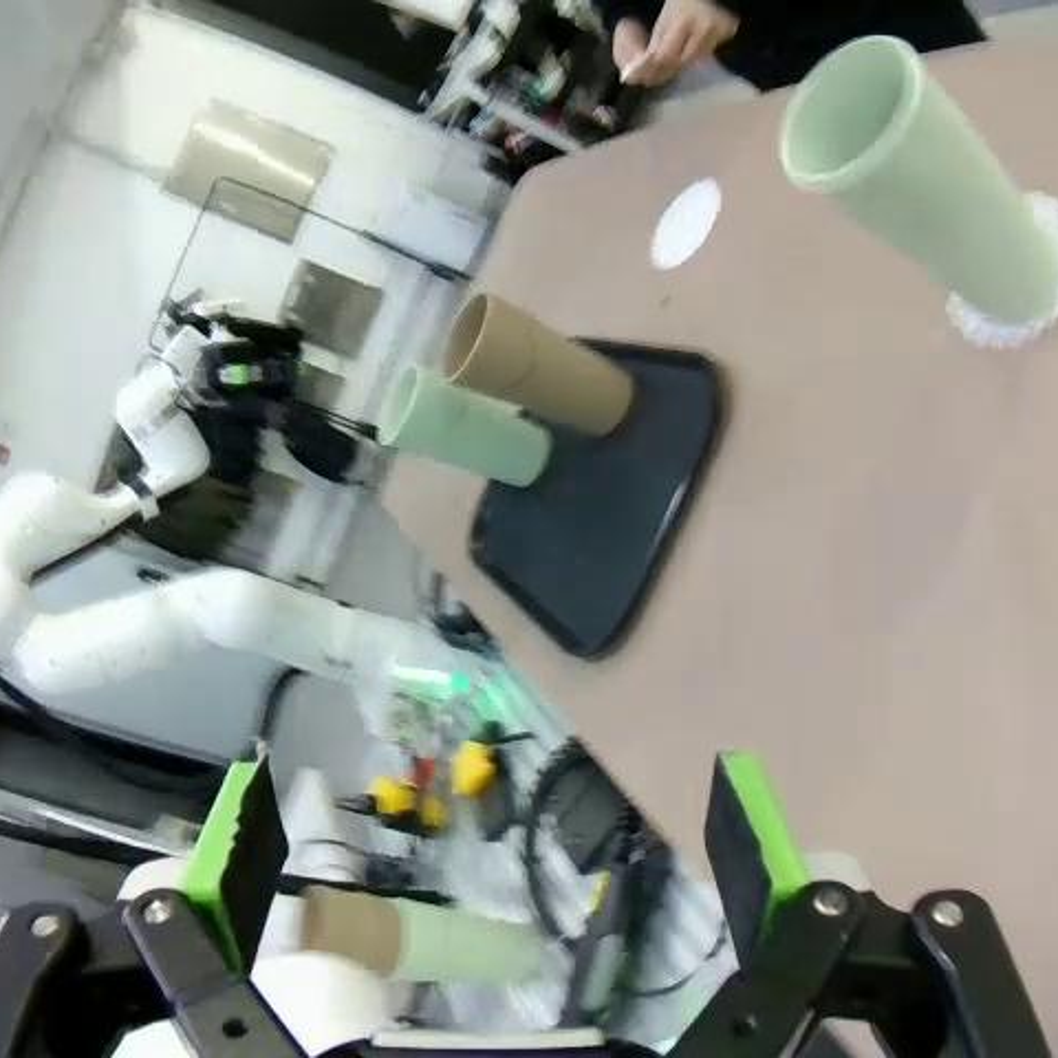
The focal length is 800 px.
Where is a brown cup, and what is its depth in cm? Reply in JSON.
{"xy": [501, 353], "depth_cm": 63.0}
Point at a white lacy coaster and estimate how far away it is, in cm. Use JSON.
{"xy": [1054, 214], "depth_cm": 33.5}
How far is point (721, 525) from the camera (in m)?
0.54
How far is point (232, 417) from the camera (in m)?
3.98
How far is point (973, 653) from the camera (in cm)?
33.9
